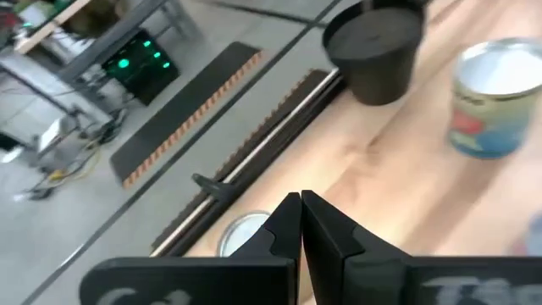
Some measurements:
Prompt: How far does the can @ column 497, row 77 lie from the point of view of this shot? (Unit: centimeters)
Response: 22.8 centimeters.

Prompt: My fingers vs the can @ column 497, row 77: how far apart, left to right? (Unit: centimeters)
Response: 17.8 centimeters right.

